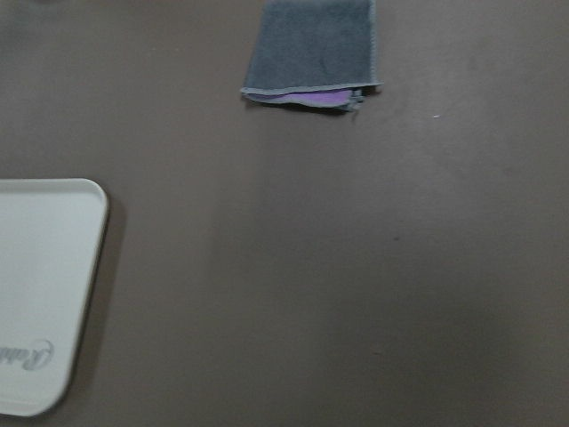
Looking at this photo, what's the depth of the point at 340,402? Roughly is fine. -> Somewhere near 32 centimeters.
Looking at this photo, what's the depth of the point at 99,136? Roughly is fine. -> Somewhere near 45 centimeters.
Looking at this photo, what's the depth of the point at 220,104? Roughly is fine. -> Somewhere near 43 centimeters.
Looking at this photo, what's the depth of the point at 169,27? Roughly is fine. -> Somewhere near 48 centimeters.
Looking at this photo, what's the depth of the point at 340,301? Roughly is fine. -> Somewhere near 34 centimeters.
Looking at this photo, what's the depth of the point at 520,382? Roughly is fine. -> Somewhere near 30 centimeters.
